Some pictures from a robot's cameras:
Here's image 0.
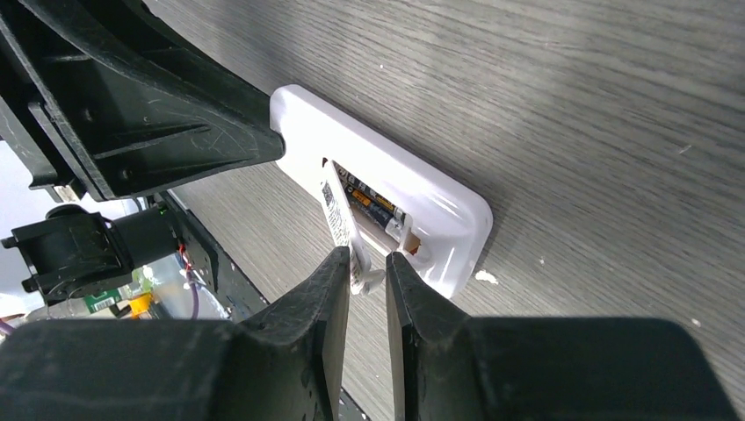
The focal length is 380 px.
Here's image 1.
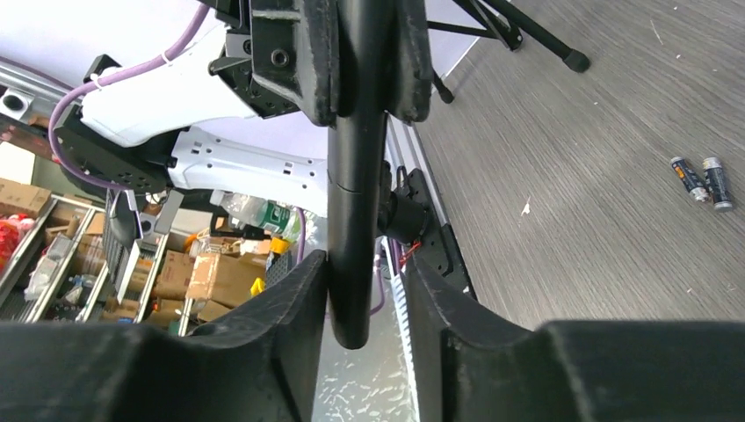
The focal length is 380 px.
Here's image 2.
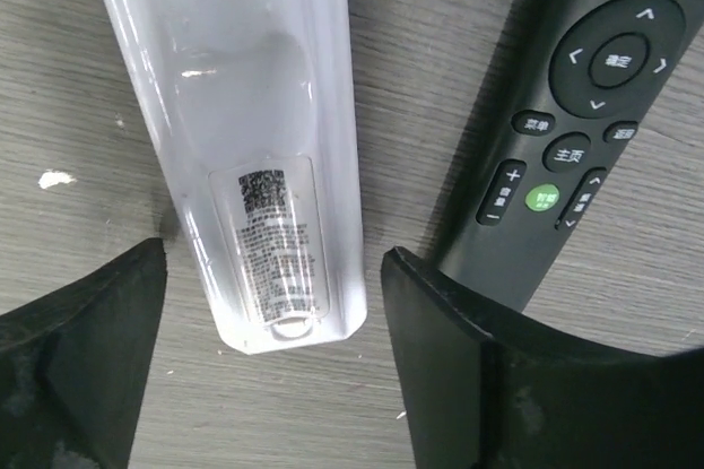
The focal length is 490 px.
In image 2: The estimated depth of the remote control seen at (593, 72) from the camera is 115 millimeters.
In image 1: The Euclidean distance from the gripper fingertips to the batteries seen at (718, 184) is 287 millimeters.
